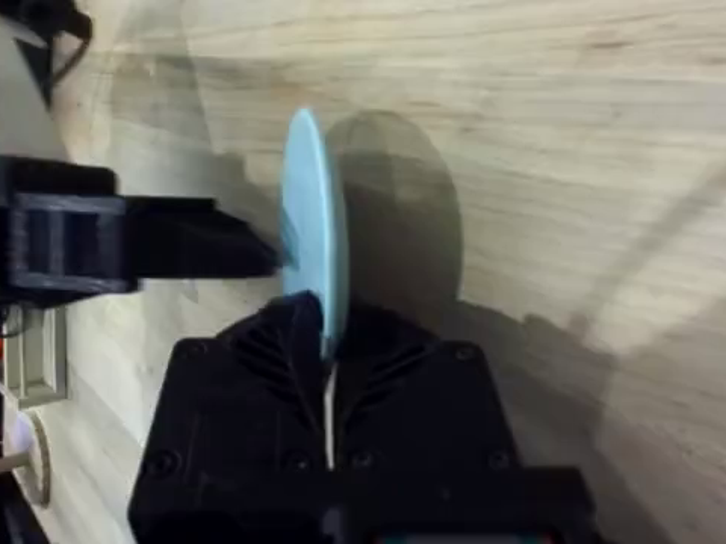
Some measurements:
Of the surface at <114, 315> and the surface at <195, 231>, the one sitting further away is the surface at <114, 315>.
From where the picture was taken, the surface at <71, 228> is about 209 millimetres away.
The estimated depth of the surface at <342, 30> from the camera is 236 millimetres.
From where the picture was taken, the surface at <608, 458> is about 175 millimetres away.
